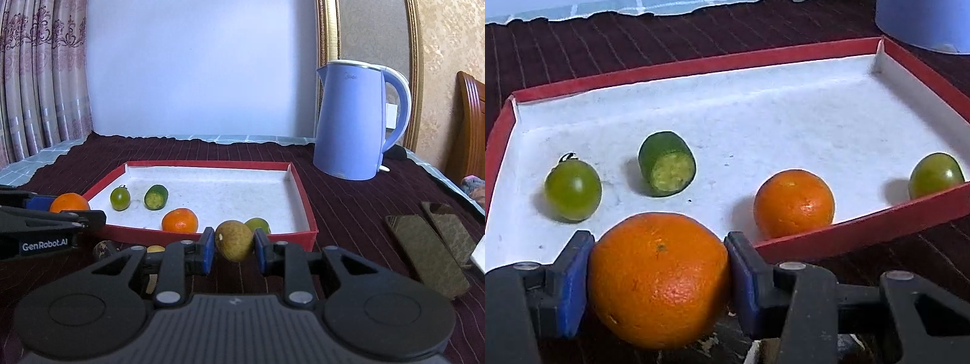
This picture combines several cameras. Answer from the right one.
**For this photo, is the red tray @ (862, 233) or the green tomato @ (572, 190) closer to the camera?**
The red tray.

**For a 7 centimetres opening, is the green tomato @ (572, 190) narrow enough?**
Yes.

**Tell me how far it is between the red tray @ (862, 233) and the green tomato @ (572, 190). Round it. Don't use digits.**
Sixteen centimetres.

